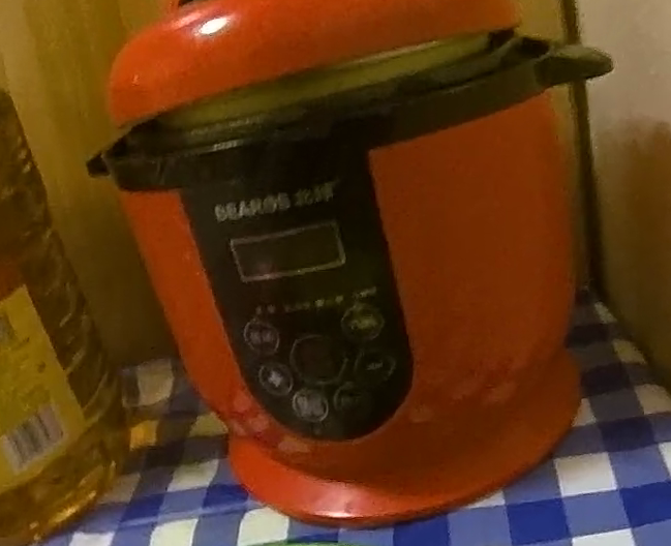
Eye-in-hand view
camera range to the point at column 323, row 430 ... 332mm
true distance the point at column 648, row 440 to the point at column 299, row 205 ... 218mm
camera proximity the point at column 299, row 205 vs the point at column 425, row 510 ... the point at column 299, row 205
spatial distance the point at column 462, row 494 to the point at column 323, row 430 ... 78mm
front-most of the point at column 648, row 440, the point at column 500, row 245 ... the point at column 500, row 245
